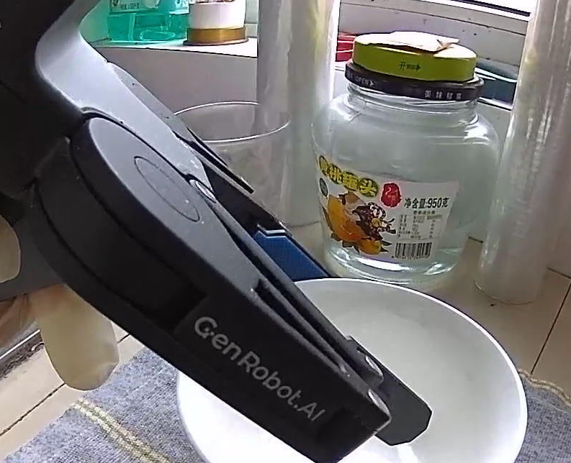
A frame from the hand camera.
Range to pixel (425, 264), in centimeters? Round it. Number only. 32
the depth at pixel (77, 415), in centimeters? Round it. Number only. 24
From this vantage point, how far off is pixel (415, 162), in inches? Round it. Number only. 11
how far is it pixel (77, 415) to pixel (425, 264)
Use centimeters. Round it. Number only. 22
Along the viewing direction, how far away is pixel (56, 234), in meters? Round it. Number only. 0.08
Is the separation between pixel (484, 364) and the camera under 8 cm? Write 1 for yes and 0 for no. 0
